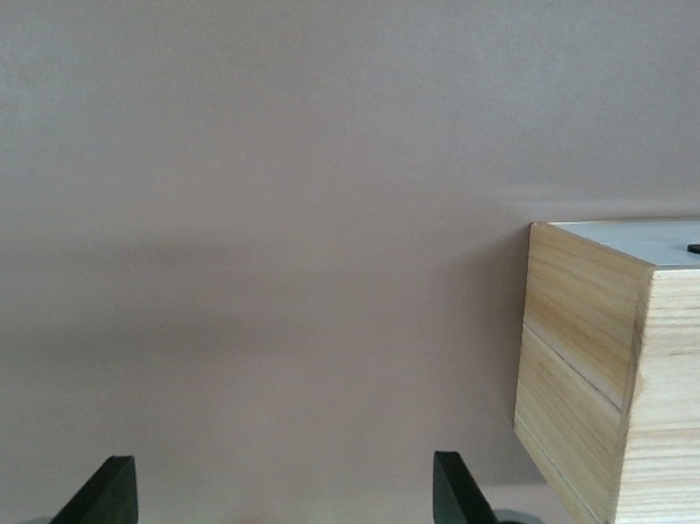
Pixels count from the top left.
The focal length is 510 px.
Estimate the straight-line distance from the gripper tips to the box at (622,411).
12.7 inches
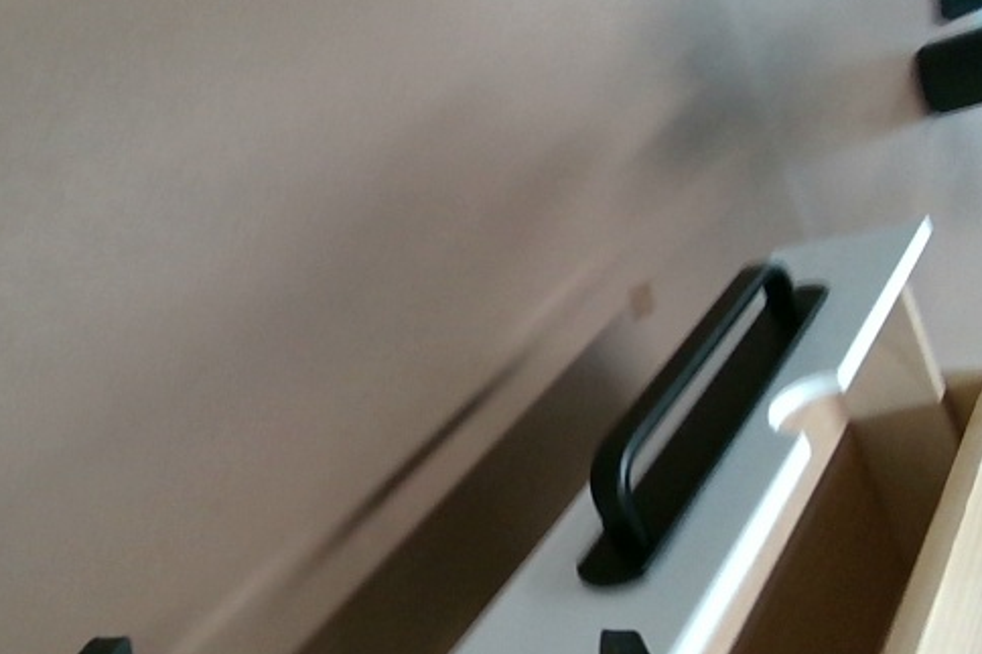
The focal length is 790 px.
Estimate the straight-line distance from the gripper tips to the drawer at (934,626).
10.5 inches
